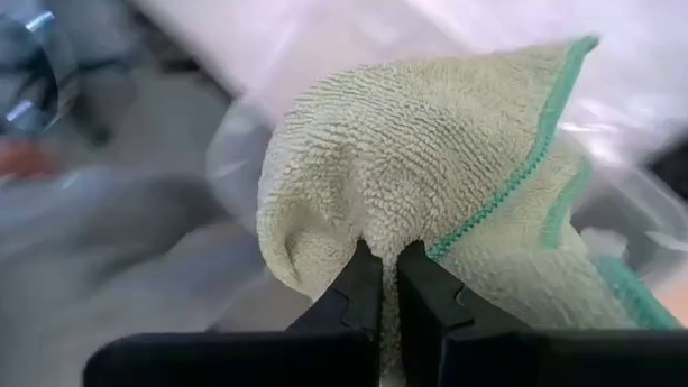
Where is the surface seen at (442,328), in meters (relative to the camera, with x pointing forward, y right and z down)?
(0.060, 0.017, 0.023)

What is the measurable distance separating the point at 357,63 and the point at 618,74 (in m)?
0.22

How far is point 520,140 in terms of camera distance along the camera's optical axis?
0.395 feet

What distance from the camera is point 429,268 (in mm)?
84

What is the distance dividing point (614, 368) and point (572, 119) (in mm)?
329

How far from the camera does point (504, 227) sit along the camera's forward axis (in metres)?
0.12

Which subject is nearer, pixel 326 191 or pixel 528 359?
pixel 528 359

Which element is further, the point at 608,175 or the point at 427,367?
the point at 608,175

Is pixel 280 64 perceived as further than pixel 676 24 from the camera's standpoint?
Yes

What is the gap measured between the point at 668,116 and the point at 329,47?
0.30 m

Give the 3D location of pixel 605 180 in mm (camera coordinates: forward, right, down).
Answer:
(306, 227, -12)

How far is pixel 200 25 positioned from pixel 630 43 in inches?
16.49

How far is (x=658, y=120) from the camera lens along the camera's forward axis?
0.28 metres

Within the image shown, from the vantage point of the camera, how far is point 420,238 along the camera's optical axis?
0.340 feet

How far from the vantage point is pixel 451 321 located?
61mm

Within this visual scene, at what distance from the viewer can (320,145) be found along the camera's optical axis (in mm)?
110

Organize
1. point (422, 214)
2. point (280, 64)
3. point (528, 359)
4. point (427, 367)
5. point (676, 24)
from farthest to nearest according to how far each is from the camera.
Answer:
1. point (280, 64)
2. point (676, 24)
3. point (422, 214)
4. point (427, 367)
5. point (528, 359)

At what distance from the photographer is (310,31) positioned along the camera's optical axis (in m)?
0.37

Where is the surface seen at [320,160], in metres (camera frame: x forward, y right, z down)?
(0.111, -0.007, -0.010)

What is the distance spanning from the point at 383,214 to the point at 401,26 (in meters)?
0.29

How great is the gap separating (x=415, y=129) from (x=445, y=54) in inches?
10.04

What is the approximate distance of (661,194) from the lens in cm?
28.8

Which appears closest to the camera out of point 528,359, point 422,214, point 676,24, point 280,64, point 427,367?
point 528,359
